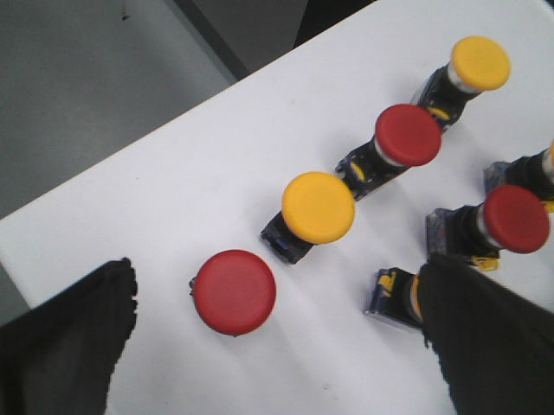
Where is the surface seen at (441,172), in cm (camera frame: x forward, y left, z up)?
(31.8, -12.2, 1.2)

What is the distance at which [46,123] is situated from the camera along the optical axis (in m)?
1.04

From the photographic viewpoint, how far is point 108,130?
3.487ft

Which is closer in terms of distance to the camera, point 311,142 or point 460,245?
point 460,245

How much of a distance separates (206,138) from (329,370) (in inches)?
6.71

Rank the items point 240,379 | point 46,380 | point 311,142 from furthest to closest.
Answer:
point 311,142, point 240,379, point 46,380

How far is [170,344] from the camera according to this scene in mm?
251

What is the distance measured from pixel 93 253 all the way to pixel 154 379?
0.08m

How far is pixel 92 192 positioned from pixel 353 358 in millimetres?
195

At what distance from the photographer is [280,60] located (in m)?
0.32

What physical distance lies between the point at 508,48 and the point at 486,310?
1.180 feet

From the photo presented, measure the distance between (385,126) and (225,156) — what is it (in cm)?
11.3

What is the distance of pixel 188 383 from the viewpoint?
24.7cm

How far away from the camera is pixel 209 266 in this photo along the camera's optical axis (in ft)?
0.65

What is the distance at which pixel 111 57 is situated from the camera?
1121 millimetres

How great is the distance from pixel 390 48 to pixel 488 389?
1.019 feet

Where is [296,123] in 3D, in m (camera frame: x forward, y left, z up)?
(0.310, -0.014, 0.048)

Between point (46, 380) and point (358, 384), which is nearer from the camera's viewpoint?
point (46, 380)

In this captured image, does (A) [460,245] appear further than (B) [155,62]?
No

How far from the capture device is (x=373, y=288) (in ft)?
0.93

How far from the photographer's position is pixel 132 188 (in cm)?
27.5

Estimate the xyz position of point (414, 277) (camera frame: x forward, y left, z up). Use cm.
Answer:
(23.4, -7.5, -4.9)

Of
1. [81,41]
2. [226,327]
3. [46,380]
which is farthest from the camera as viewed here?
[81,41]
